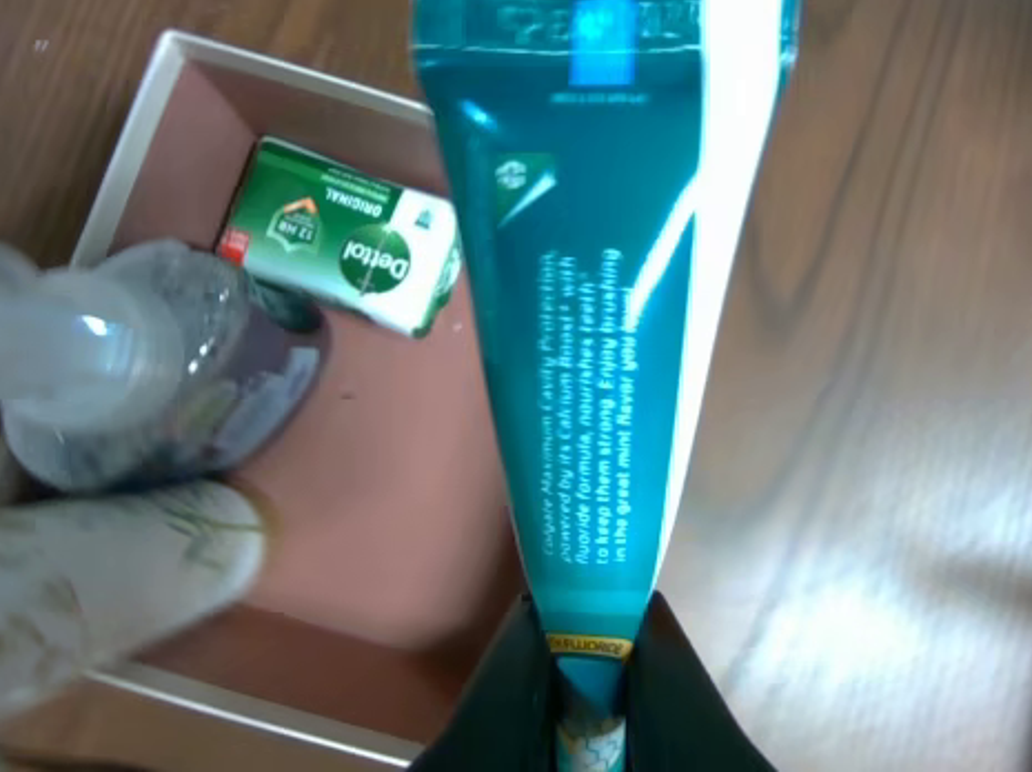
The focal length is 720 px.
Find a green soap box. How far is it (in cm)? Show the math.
Pixel: (338, 236)
Edges: (323, 298), (369, 176)
Size in the image = √((369 - 323)² + (298 - 176)²) = 130 px
True size ≈ 5.2 cm
Depth = focal length × true size / size in the image = 720 × 5.2 / 130 = 28.8 cm
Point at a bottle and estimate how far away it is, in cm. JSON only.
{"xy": [136, 358], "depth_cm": 18.5}
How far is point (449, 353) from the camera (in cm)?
31.2
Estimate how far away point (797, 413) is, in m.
0.319
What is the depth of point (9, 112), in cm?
31.2
